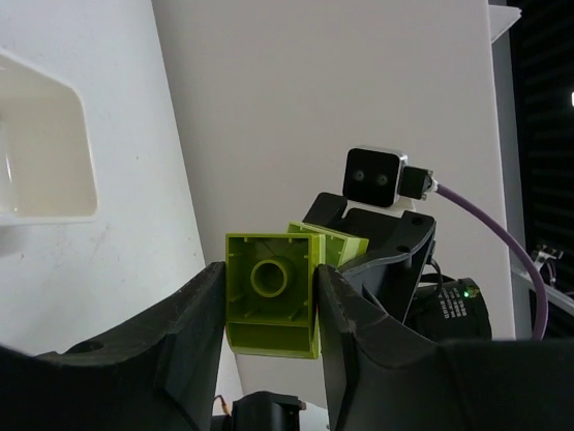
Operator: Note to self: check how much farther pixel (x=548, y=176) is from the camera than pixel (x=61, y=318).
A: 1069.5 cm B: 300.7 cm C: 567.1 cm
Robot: B
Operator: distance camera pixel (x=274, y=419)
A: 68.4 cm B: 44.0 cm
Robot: B
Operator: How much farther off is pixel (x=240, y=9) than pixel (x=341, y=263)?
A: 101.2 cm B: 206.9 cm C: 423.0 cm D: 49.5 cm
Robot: D
